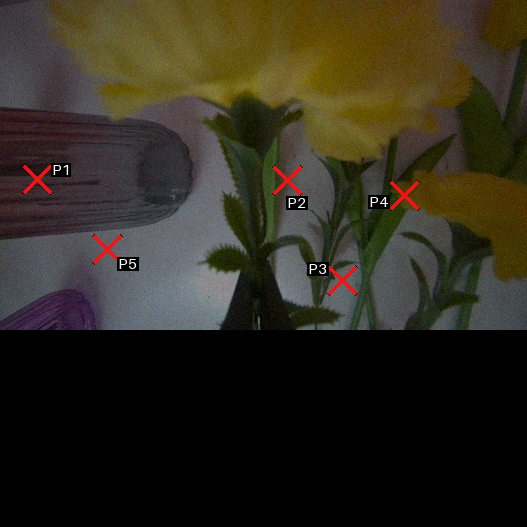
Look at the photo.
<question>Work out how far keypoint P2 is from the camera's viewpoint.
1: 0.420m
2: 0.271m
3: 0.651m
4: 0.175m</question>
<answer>4</answer>
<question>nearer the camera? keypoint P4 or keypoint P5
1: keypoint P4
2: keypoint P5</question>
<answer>1</answer>
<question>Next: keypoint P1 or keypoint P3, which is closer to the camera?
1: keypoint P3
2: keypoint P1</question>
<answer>2</answer>
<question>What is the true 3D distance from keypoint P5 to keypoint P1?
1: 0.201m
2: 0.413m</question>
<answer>1</answer>
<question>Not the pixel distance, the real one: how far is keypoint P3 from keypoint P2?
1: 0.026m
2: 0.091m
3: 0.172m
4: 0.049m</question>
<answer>2</answer>
